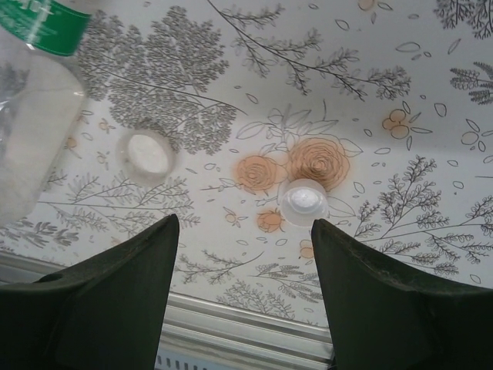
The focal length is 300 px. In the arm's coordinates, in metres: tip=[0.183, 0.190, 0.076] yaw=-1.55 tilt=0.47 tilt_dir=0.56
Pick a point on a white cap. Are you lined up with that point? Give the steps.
White cap: pixel (303, 202)
Where the gripper would land: (270, 170)
Gap right in the picture ≈ 0.025 m
Gap up in the picture ≈ -0.016 m
Picture right, in the arm's axes = (cos(yaw), sin(yaw)) = (cos(-1.55), sin(-1.55)) = (0.021, -1.000)
Picture up, in the arm's axes = (-sin(yaw), cos(yaw)) = (1.000, 0.021)
Move = gap right * picture right + gap up * picture up = 0.025 * (0.021, -1.000) + (-0.016) * (1.000, 0.021) = (-0.015, -0.025) m
Target = tip + move = (0.183, 0.190) + (-0.015, -0.025) = (0.168, 0.165) m
Length of the move = sqrt((-0.015)^2 + (-0.025)^2) = 0.029 m
Lined up (within 0.02 m)? 0.029 >= 0.02, so no
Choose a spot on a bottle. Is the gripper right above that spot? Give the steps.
Bottle: pixel (41, 90)
Where the gripper would land: (270, 170)
Gap right in the picture ≈ -0.168 m
Gap up in the picture ≈ 0.047 m
Picture right, in the arm's axes = (cos(yaw), sin(yaw)) = (cos(-1.55), sin(-1.55)) = (0.021, -1.000)
Picture up, in the arm's axes = (-sin(yaw), cos(yaw)) = (1.000, 0.021)
Move = gap right * picture right + gap up * picture up = -0.168 * (0.021, -1.000) + 0.047 * (1.000, 0.021) = (0.043, 0.169) m
Target = tip + move = (0.183, 0.190) + (0.043, 0.169) = (0.226, 0.359) m
Length of the move = sqrt(0.043^2 + 0.169^2) = 0.174 m
Lined up (within 0.02 m)? 0.174 >= 0.02, so no
